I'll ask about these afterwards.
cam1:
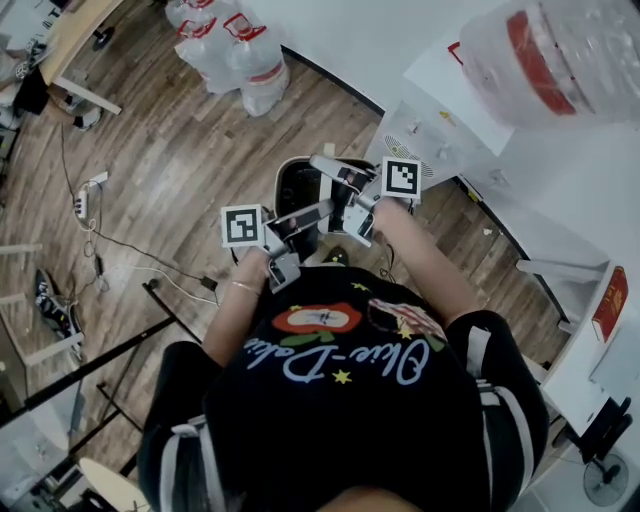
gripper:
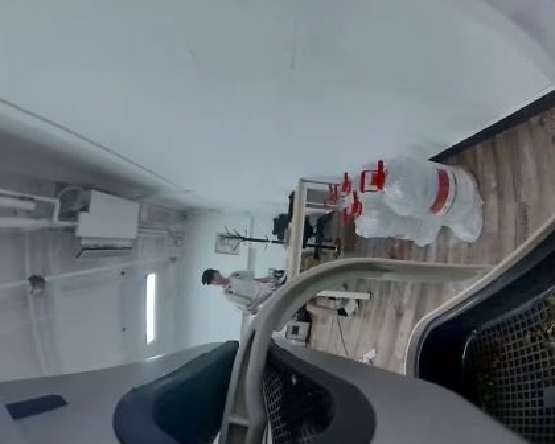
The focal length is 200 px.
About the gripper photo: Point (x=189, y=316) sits 10.9 ft from the camera.
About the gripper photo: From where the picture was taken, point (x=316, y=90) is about 2.0 ft away.
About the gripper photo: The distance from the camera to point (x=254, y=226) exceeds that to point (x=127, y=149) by 7.9 ft.
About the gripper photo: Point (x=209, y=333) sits 10.7 ft from the camera.
